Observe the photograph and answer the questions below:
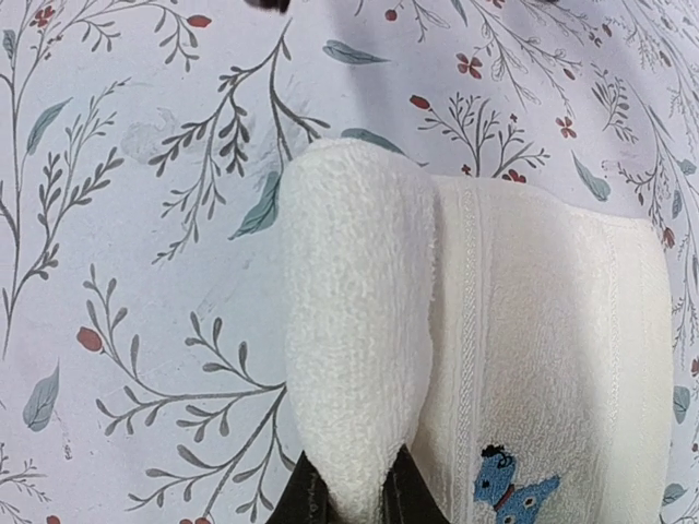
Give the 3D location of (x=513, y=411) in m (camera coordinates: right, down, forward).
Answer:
(0.055, 0.051, 0.111)

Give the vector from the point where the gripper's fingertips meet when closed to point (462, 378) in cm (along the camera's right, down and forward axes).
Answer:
(3.3, -1.6, 1.4)

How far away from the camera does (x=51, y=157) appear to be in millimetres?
108

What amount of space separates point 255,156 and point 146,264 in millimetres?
51

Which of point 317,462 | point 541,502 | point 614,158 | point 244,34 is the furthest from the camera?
point 614,158

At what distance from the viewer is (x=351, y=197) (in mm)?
78

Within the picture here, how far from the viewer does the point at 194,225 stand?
114 mm

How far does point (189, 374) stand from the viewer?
106 mm

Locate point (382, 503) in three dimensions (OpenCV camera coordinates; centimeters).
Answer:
(0.6, 4.8, 6.2)

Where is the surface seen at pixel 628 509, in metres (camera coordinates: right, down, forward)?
(0.119, 0.107, 0.103)

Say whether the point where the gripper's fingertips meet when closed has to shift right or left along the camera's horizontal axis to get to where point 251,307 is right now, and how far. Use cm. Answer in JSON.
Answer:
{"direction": "left", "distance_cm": 3.2}

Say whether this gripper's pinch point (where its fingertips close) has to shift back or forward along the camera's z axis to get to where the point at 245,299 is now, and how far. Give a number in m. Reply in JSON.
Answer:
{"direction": "forward", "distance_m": 0.020}

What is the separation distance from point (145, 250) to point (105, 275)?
17 mm

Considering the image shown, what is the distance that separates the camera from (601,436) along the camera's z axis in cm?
11.3

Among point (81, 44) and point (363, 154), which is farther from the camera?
point (81, 44)

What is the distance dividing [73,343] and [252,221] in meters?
0.08

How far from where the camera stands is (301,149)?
0.408ft

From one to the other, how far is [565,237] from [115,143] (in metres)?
0.18

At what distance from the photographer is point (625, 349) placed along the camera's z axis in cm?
11.8

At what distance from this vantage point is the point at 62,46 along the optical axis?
0.380ft

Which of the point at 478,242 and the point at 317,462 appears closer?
the point at 317,462

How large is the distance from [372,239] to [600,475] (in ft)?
0.45

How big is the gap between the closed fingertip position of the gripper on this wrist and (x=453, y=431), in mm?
31

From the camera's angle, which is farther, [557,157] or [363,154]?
[557,157]

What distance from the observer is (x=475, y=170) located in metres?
0.13

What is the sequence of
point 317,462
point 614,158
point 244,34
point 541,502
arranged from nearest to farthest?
1. point 317,462
2. point 541,502
3. point 244,34
4. point 614,158

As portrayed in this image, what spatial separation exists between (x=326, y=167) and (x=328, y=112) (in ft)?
0.20
